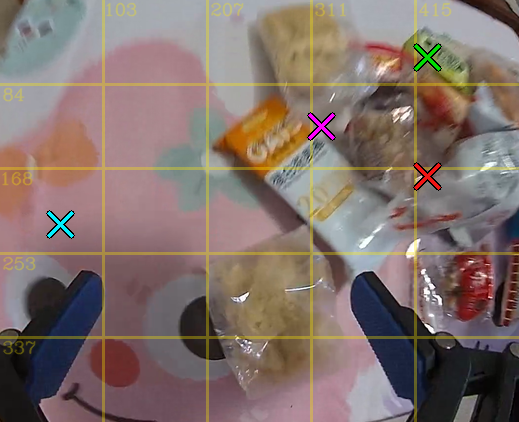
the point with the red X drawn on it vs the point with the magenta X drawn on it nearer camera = point with the red X drawn on it
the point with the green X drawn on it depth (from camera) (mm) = 210
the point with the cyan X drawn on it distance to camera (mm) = 171
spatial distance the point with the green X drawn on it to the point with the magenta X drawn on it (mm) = 138
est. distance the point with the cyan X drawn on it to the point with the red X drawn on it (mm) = 234
